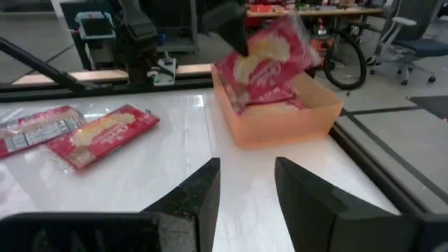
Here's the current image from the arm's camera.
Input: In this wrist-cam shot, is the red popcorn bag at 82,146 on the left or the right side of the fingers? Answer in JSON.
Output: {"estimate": "left"}
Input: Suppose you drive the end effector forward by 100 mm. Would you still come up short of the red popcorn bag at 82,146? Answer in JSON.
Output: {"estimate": true}
